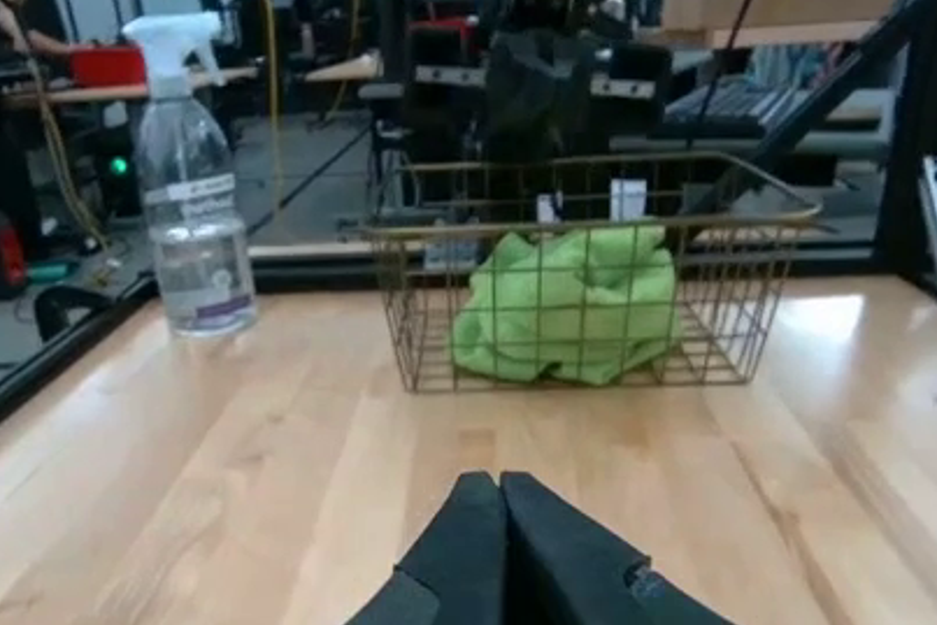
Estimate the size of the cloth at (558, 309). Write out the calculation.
Actual span ≈ 15.5 cm
Edges: (458, 316), (672, 302)
Span in the image = √((672 − 458)² + (316 − 302)²) = 214 px
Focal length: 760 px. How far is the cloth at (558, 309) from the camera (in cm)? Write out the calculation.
Distance = focal length × actual span ÷ span in the image = 760 × 15.5 ÷ 214 = 55.0 cm
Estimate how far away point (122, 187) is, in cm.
476.6
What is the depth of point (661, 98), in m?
0.54
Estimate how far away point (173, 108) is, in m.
0.62
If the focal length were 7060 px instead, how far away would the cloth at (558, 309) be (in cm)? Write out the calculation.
Distance = focal length × actual span ÷ span in the image = 7060 × 15.5 ÷ 214 = 511.4 cm
